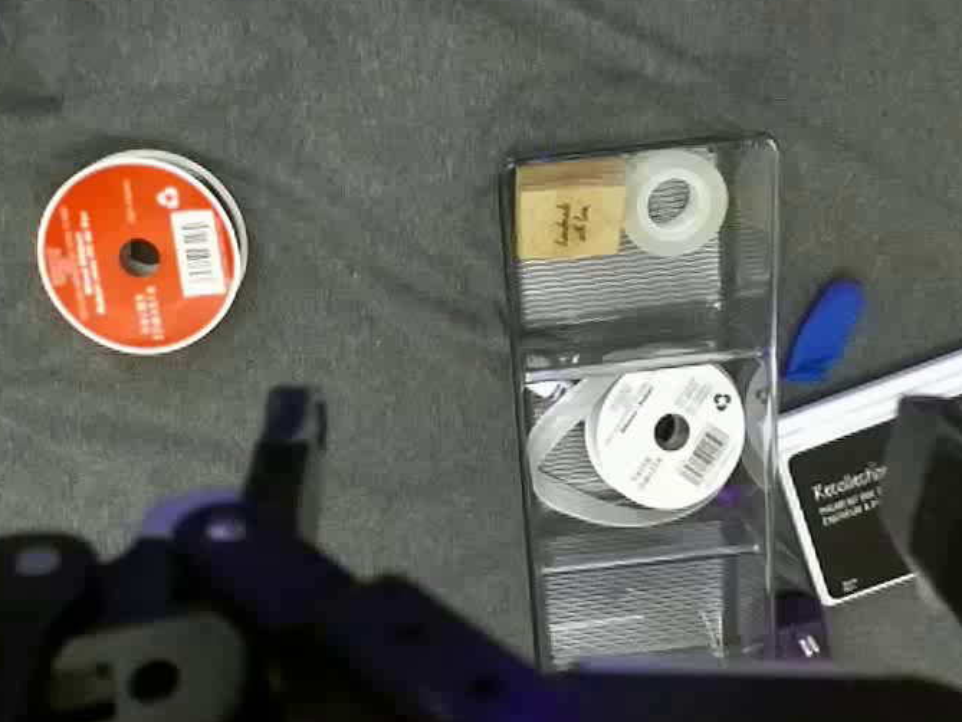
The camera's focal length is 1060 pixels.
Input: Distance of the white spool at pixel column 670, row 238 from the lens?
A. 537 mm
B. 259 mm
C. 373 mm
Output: A
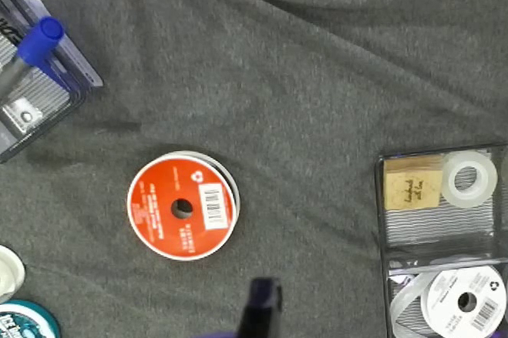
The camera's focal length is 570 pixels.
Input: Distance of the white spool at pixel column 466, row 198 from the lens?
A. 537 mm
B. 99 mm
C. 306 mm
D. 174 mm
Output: A
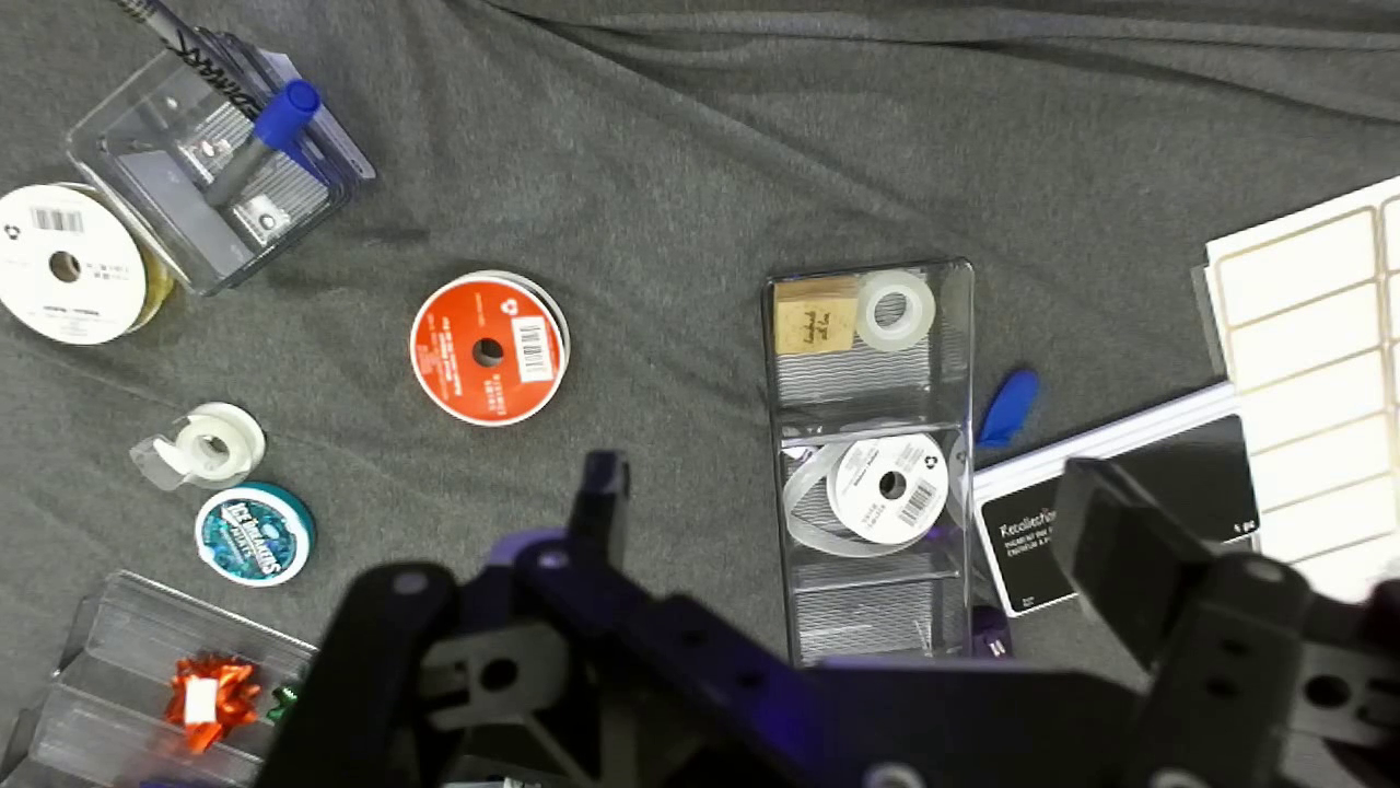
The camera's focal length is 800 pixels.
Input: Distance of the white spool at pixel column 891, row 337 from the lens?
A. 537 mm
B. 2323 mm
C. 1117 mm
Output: A
